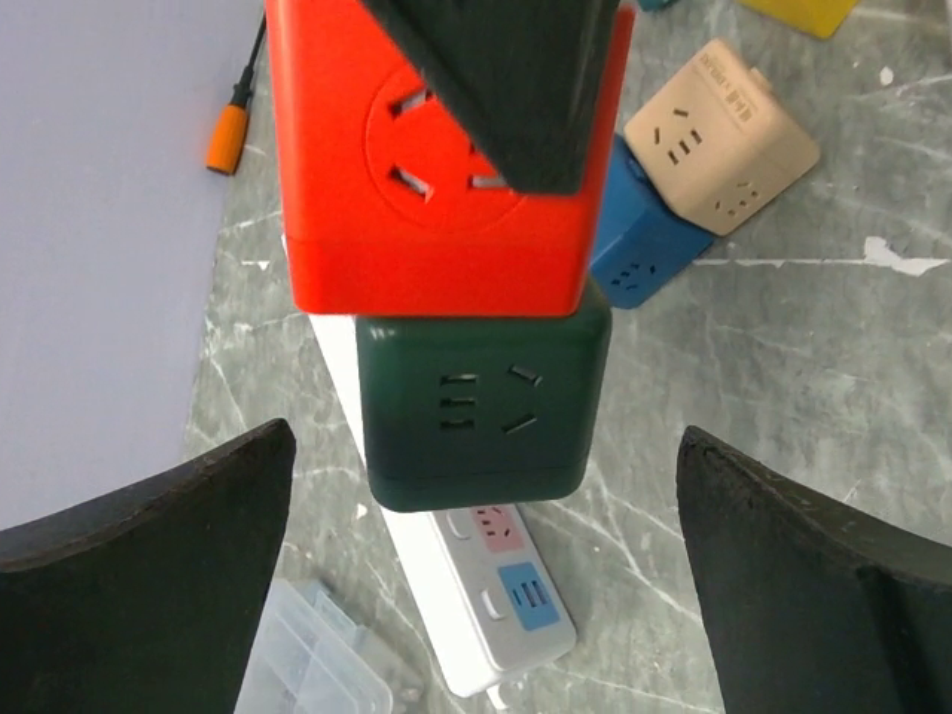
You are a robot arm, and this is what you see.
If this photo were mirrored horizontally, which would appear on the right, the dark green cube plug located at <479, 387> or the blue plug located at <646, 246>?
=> the dark green cube plug
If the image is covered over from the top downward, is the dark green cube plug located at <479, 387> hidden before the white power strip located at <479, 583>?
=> yes
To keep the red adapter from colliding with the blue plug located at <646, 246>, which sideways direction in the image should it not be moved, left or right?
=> right
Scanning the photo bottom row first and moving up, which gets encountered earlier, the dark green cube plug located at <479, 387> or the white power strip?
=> the white power strip
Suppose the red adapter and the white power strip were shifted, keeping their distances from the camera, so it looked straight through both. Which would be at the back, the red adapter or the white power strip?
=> the white power strip
